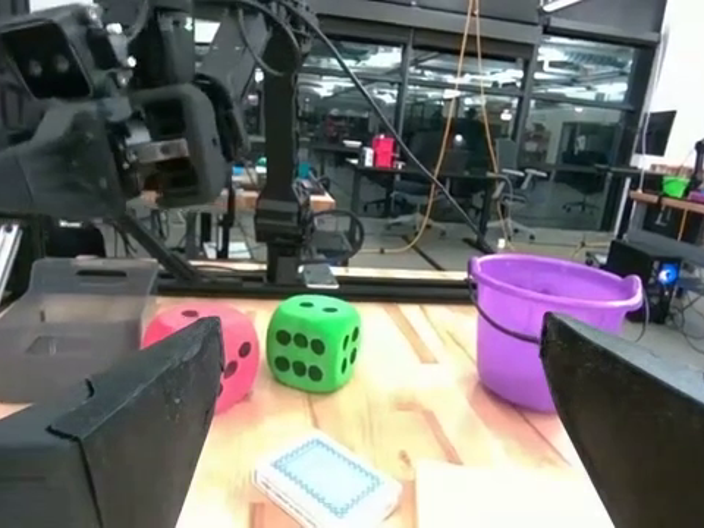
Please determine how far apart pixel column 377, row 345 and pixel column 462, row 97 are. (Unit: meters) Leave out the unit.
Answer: 4.60
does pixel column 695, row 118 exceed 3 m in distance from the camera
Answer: yes
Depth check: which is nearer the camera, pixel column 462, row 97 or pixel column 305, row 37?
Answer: pixel column 305, row 37
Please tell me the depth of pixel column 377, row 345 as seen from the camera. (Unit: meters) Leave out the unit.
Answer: 0.61
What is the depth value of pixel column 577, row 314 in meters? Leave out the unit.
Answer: 0.43
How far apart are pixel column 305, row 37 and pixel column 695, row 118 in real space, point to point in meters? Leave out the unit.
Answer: 4.40
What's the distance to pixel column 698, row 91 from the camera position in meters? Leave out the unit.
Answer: 3.95
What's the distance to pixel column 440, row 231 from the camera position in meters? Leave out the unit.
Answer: 4.88
